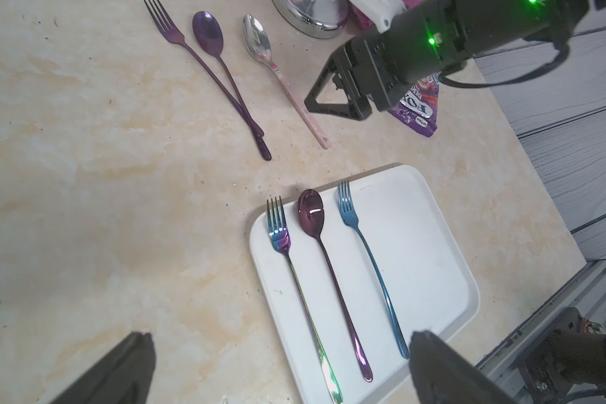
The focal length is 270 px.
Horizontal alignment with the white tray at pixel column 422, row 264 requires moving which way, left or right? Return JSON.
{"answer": "right"}
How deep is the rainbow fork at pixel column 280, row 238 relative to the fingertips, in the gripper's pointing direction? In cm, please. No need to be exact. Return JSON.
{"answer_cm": 18}
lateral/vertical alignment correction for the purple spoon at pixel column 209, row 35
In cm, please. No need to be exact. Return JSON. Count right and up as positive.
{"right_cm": -8, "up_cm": 8}
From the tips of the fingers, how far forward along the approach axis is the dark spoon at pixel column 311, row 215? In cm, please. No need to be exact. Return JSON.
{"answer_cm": 20}
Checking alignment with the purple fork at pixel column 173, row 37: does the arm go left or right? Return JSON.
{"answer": "left"}
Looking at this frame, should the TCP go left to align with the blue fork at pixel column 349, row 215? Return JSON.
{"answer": false}
